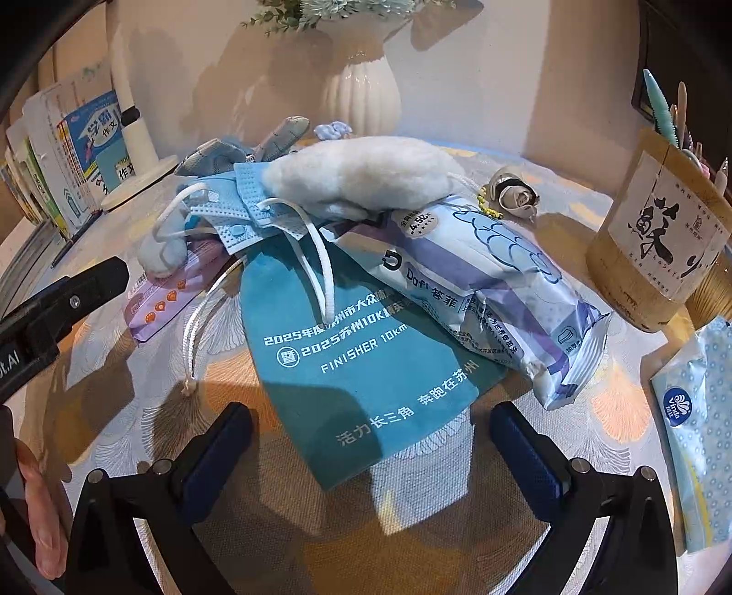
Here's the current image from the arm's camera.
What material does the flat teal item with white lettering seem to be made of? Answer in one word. Fabric
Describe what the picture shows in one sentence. A two-jawed gripper faces a cluttered table with a pile of soft items and packets, a pen holder on the right, books on the left and a white vase at the back.
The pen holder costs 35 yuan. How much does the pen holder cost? 35 yuan
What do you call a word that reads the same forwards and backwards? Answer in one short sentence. It is called a palindrome.
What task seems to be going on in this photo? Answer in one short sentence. A gripper seems to be about to pick up or sort items from a pile on a table.
The teal drawstring bag located at x=366, y=362 further away than the spot at pixel x=259, y=523? yes
How far back from the lens is the wrapped pack located at x=494, y=284? A rough figure will do. 94 mm
When you look at this picture and think about how far things are from the camera, which would you say is nearer, the spot at pixel x=505, y=187 or the white plush located at x=362, y=174? the white plush located at x=362, y=174
What's the camera depth reading for the spot at pixel x=382, y=86? A rough figure will do. 210 mm
